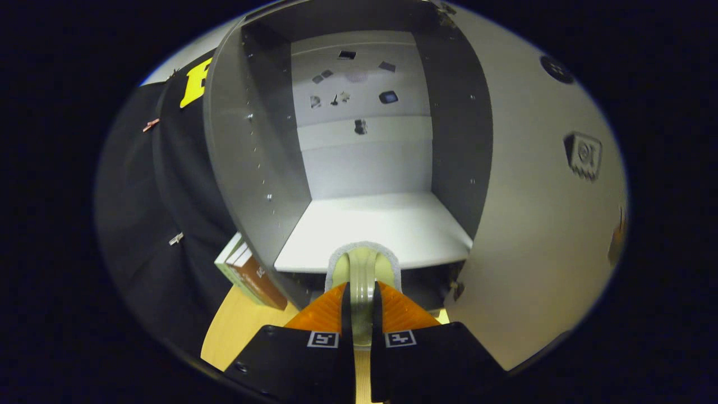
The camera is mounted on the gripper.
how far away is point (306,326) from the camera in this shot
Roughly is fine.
73 mm.
